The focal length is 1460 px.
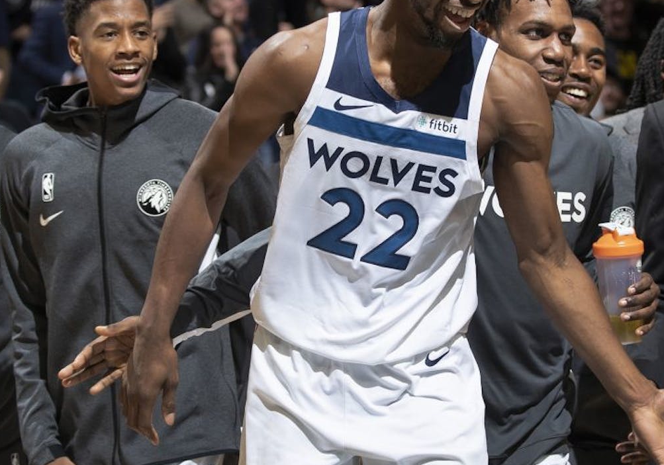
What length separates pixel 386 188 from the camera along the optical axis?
11.9ft

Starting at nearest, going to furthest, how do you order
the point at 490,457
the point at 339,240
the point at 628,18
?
the point at 339,240 → the point at 490,457 → the point at 628,18

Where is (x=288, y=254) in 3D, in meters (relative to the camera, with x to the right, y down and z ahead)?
(-0.11, 0.06, 3.75)

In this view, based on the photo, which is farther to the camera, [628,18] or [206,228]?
[628,18]

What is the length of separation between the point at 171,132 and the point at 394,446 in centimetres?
173

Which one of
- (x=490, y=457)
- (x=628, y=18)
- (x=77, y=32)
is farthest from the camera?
(x=628, y=18)

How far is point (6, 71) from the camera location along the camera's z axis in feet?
35.8

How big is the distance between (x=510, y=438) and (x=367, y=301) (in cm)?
96

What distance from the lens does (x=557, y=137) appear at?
482 centimetres

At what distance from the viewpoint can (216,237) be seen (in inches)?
193

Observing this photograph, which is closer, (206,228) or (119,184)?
(206,228)

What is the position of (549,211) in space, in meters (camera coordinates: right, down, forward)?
(0.56, -0.05, 3.78)

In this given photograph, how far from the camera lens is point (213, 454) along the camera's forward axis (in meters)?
4.69

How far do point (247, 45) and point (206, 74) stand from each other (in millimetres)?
1060

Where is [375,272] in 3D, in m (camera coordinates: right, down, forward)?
(0.11, 0.10, 3.65)

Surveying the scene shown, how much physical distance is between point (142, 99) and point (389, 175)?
5.24 ft

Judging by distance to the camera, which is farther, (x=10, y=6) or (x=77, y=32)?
(x=10, y=6)

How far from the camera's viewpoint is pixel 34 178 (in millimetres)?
4871

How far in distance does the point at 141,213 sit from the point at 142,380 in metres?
1.06

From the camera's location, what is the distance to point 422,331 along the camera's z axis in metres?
3.68

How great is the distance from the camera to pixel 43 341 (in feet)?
16.1

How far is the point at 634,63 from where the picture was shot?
11.2m

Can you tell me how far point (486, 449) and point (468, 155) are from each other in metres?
0.79
